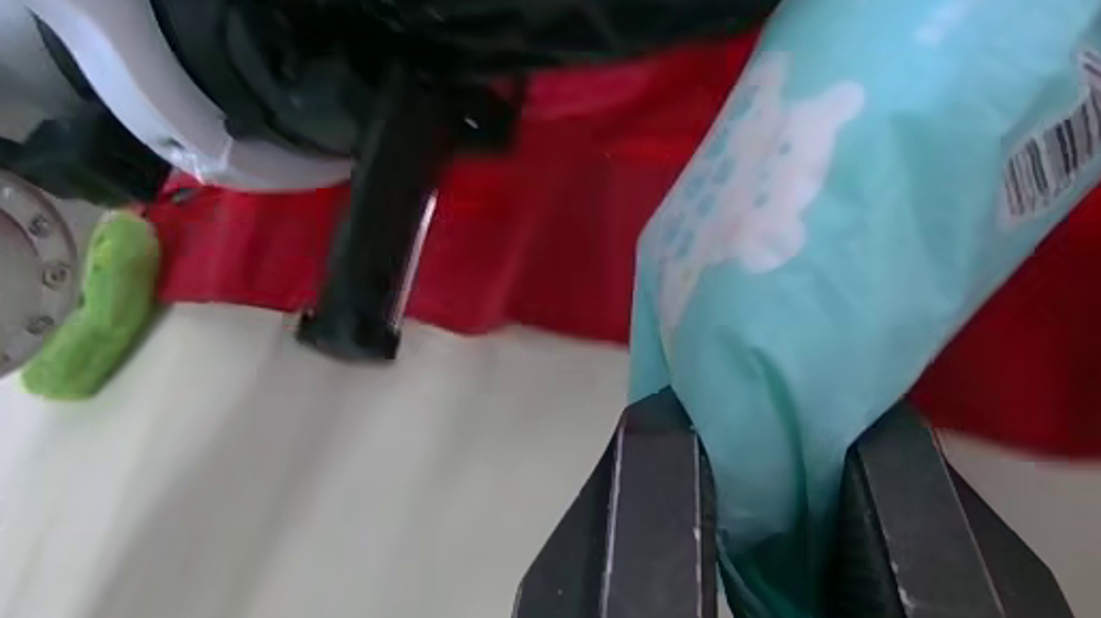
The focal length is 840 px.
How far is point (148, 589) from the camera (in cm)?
23.8
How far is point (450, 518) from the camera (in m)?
0.180
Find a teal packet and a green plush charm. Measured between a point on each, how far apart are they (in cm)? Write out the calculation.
Teal packet: at (941, 93), depth ≈ 7.8 cm
Green plush charm: at (82, 358), depth ≈ 30.8 cm
Difference in the image plane ≈ 24.3 cm
Depth difference = 30.8 − 7.8 = 23.0 cm
Total distance = √(difference in the image plane² + depth difference²) = √(24.3² + 23.0²) = 33.5 cm
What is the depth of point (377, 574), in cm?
18.7
